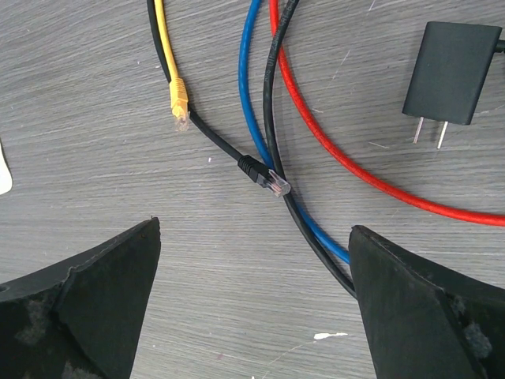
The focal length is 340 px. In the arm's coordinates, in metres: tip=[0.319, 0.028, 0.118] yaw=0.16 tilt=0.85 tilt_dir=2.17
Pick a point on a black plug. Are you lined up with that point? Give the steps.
Black plug: pixel (458, 45)
Going straight down, the gripper lands at: (319, 197)
Gap right in the picture ≈ 0.079 m
Gap up in the picture ≈ 0.088 m
Picture right, in the arm's axes = (cos(yaw), sin(yaw)) = (cos(0.16), sin(0.16)) = (0.987, 0.159)
Picture up, in the arm's axes = (-sin(yaw), cos(yaw)) = (-0.159, 0.987)
Move = gap right × picture right + gap up × picture up = 0.079 × (0.987, 0.159) + 0.088 × (-0.159, 0.987) = (0.064, 0.099) m
New position = tip + move = (0.319, 0.028) + (0.064, 0.099) = (0.383, 0.127) m
Length of the move = √(0.064² + 0.099²) = 0.118 m
Lined up (within 0.02 m)? 0.118 ≥ 0.02, so no
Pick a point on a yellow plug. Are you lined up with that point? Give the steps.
Yellow plug: pixel (177, 88)
Going straight down, the gripper lands at: (319, 197)
Gap right in the picture ≈ -0.107 m
Gap up in the picture ≈ 0.079 m
Picture right, in the arm's axes = (cos(yaw), sin(yaw)) = (cos(0.16), sin(0.16)) = (0.987, 0.159)
Picture up, in the arm's axes = (-sin(yaw), cos(yaw)) = (-0.159, 0.987)
Move = gap right × picture right + gap up × picture up = -0.107 × (0.987, 0.159) + 0.079 × (-0.159, 0.987) = (-0.118, 0.061) m
New position = tip + move = (0.319, 0.028) + (-0.118, 0.061) = (0.201, 0.089) m
Length of the move = √((-0.118)² + 0.061²) = 0.133 m
Lined up (within 0.02 m)? 0.133 ≥ 0.02, so no
